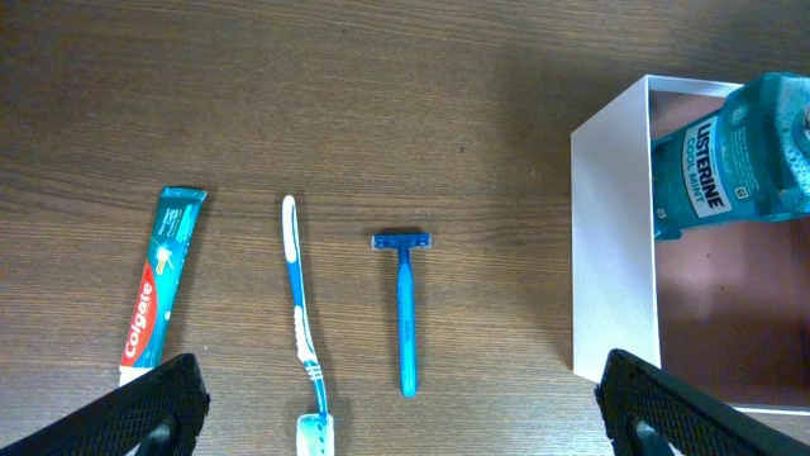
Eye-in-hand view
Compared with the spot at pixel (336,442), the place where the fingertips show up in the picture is higher.
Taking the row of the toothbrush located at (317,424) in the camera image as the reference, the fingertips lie above it.
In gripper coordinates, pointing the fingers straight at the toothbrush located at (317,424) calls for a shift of 5.8 cm to the left and 16.3 cm down.
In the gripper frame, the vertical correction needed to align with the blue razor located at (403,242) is 6.8 cm down.
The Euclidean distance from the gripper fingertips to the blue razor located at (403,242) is 20.4 cm.
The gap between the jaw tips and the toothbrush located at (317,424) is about 20.8 cm.
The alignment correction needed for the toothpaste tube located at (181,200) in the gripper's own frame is 15.8 cm to the left and 3.7 cm down.
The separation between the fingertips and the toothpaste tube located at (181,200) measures 25.5 cm.
